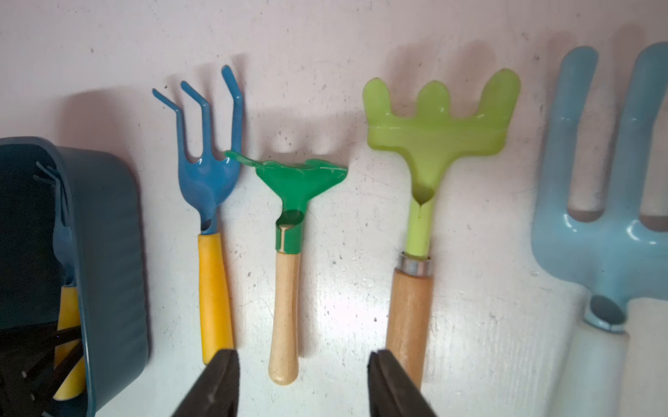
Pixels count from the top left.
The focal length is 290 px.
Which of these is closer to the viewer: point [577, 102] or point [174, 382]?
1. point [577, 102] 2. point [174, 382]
1
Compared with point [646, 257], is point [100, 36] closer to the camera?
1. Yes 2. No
2
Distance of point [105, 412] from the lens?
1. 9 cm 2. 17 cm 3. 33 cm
3
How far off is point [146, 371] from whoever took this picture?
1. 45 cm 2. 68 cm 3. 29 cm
3
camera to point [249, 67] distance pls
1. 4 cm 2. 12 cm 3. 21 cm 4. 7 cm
3
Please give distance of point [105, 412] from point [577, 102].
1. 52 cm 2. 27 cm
1
